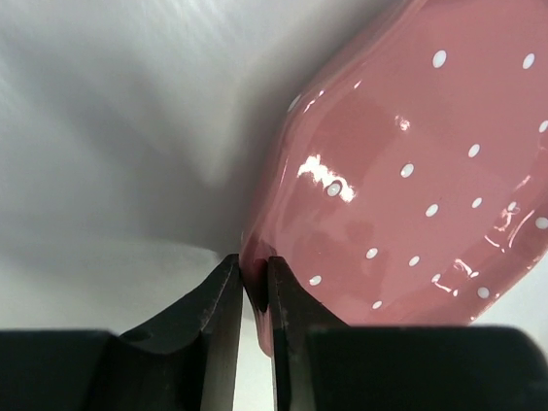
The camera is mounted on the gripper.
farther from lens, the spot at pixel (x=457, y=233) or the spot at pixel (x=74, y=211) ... the spot at pixel (x=457, y=233)
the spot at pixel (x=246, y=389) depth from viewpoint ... 8.2 inches
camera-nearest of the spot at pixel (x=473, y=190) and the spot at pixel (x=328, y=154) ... the spot at pixel (x=328, y=154)
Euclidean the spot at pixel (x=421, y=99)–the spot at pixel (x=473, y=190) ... 2.6 inches
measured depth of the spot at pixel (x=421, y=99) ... 5.3 inches
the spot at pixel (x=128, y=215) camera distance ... 4.9 inches
